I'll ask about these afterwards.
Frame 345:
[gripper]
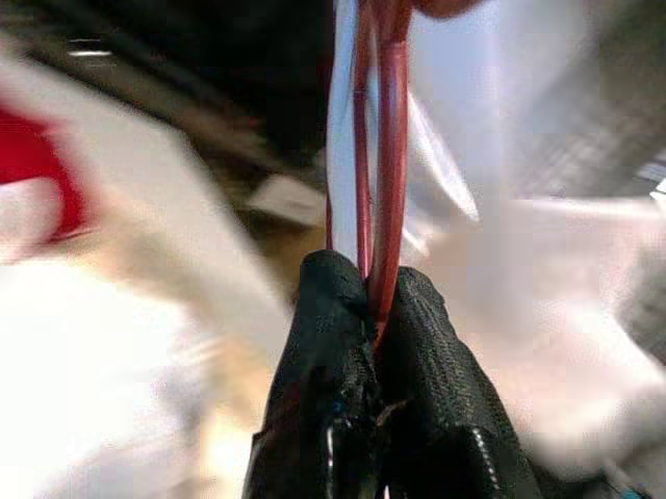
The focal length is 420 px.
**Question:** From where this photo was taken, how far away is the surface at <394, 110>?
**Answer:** That's 6.3cm.

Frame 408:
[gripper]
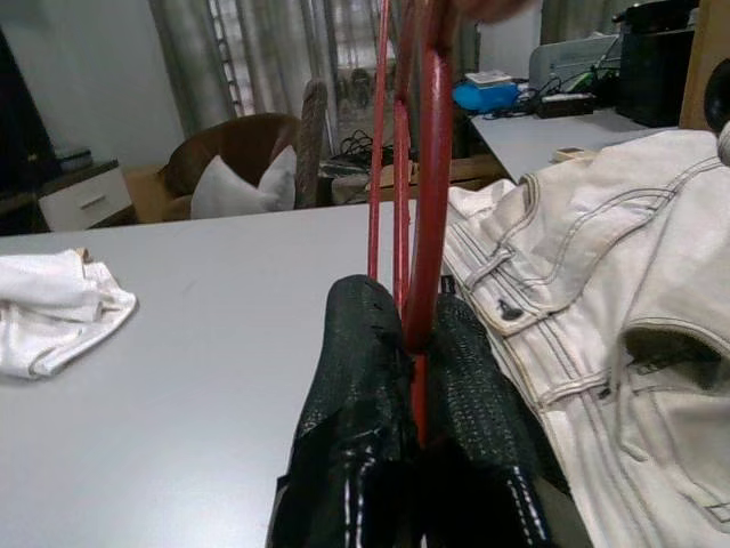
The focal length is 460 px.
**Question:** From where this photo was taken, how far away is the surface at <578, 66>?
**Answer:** Around 127.3cm.

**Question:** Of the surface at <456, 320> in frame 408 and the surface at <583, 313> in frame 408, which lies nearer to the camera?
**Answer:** The surface at <456, 320> in frame 408, I think.

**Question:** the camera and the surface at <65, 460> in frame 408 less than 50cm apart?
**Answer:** yes

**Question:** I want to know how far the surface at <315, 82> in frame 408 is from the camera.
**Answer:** Roughly 133.4cm from the viewpoint.

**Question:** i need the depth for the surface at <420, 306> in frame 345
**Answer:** It's about 7.3cm away.

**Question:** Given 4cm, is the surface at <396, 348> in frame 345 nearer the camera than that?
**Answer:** no

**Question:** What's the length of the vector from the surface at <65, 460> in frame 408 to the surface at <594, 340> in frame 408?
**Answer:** roughly 38.6cm

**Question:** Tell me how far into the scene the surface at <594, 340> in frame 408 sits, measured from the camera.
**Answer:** Depth: 31.8cm.

